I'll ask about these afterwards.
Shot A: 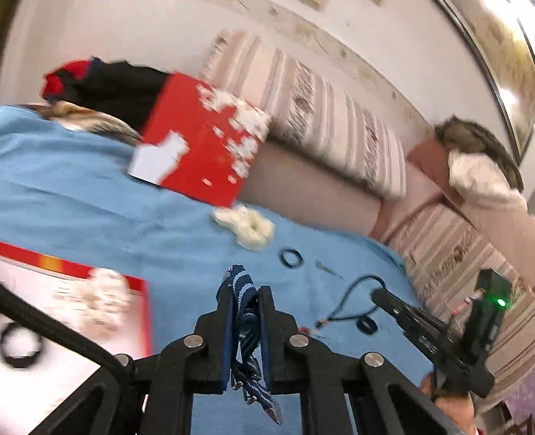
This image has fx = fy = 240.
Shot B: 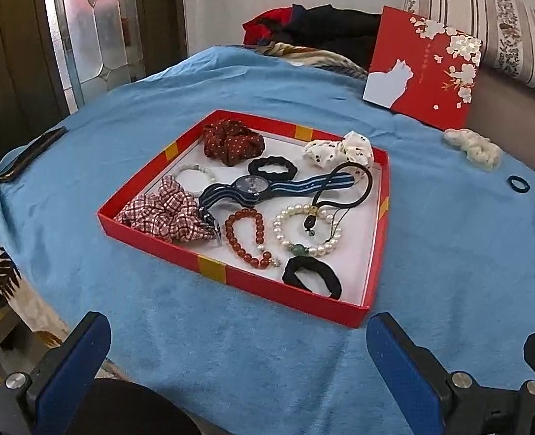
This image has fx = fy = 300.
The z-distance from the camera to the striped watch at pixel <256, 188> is 0.319m.
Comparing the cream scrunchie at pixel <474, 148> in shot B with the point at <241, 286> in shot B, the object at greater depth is the cream scrunchie at pixel <474, 148> in shot B.
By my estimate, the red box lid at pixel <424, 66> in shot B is 0.519m from the camera.
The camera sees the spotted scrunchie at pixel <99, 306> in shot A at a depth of 0.178m.
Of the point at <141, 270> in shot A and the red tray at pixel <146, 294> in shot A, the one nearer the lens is the red tray at pixel <146, 294> in shot A.
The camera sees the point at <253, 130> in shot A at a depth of 0.493m.
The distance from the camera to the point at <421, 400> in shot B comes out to 0.067m.
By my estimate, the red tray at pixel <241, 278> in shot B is 0.232m from the camera.
